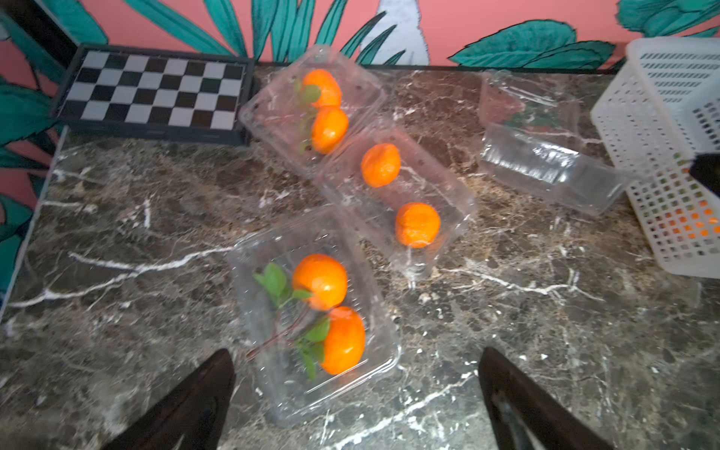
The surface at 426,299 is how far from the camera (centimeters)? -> Roughly 33.0 centimeters.
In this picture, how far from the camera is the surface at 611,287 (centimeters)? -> Roughly 35.7 centimeters.
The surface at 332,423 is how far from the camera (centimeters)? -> Roughly 27.7 centimeters.
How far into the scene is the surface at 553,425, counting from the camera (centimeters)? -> Roughly 6.2 centimeters.
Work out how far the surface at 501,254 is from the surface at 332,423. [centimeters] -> Roughly 29.7 centimeters.
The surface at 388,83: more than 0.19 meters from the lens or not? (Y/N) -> Y.
